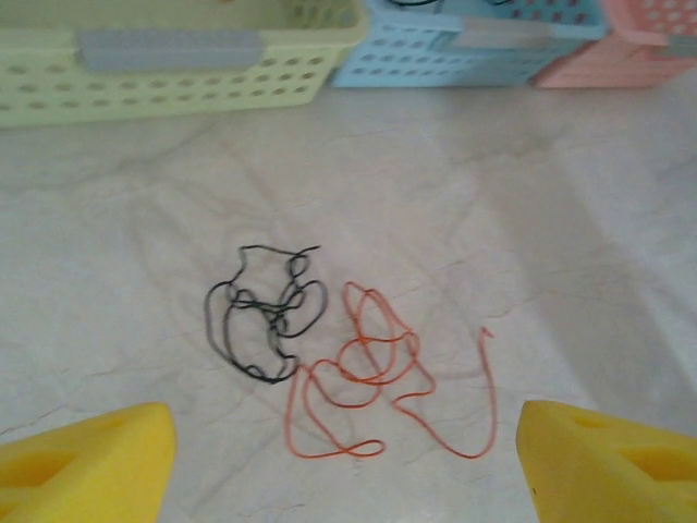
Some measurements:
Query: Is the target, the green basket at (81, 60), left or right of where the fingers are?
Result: Hmm, left.
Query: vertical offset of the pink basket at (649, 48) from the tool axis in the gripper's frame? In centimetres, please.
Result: 7.8cm up in the wrist view.
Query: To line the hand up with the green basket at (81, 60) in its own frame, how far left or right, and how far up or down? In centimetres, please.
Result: Aligning the claw with the green basket at (81, 60) in the gripper's frame takes 11.1cm left and 7.1cm up.
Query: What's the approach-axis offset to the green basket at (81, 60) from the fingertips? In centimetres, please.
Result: The green basket at (81, 60) is 13.0cm ahead.
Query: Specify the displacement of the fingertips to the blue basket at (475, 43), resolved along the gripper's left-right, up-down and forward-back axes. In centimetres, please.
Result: To get to the blue basket at (475, 43): 8.5cm right, 8.0cm up and 23.6cm forward.
